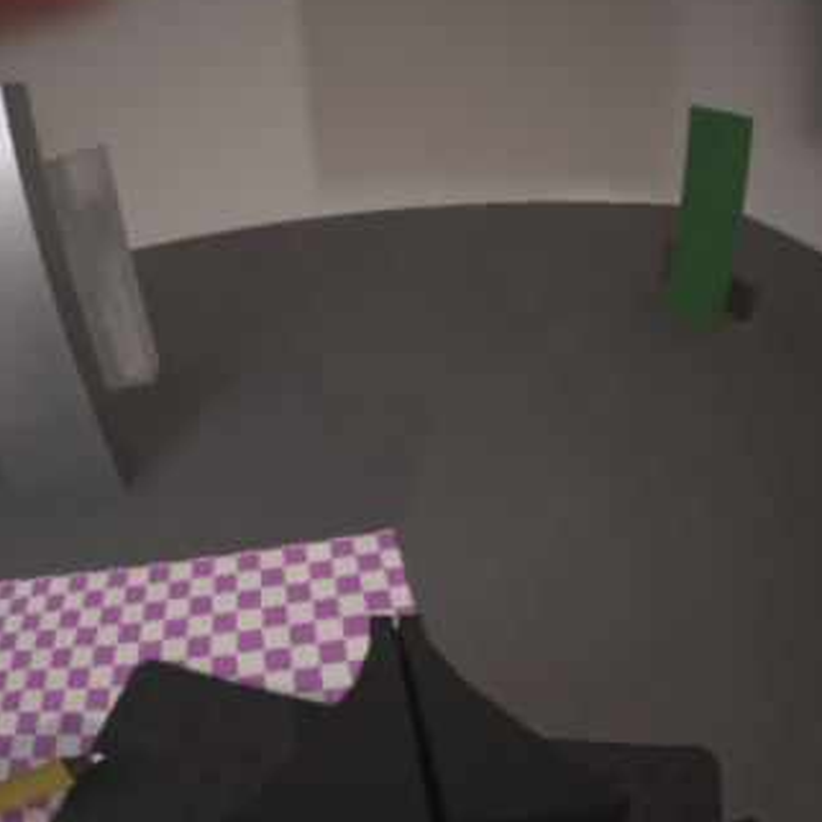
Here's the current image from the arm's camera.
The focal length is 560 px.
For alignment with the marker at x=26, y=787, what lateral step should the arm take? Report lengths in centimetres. left 21 cm
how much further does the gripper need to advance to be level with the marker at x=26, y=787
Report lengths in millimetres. approx. 79 mm
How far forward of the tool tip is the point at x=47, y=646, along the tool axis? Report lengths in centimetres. approx. 19 cm
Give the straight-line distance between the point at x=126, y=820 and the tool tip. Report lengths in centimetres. approx. 23 cm
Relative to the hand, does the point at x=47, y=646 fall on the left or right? left
